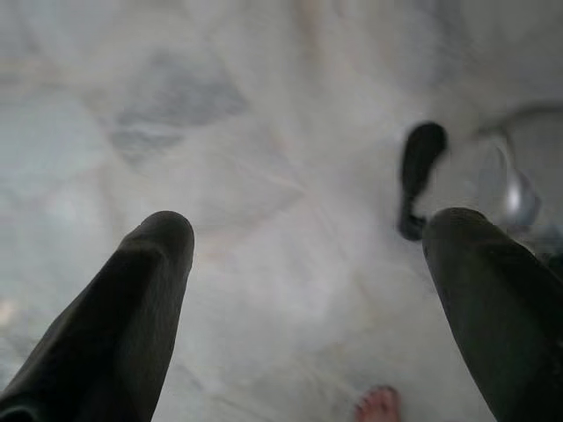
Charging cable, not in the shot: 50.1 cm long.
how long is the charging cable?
50.1 cm
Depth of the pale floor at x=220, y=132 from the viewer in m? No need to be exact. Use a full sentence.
Relative to the camera, the pale floor at x=220, y=132 sits at a depth of 0.59 m.
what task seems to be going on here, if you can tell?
unclear, nothing is being gripped
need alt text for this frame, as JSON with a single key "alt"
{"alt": "Blurry wrist-camera view of two dark gripper fingers over a pale, marbled floor, with a black elongated object at right and bare toes at the bottom edge"}
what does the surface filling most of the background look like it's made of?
marble or similar stone
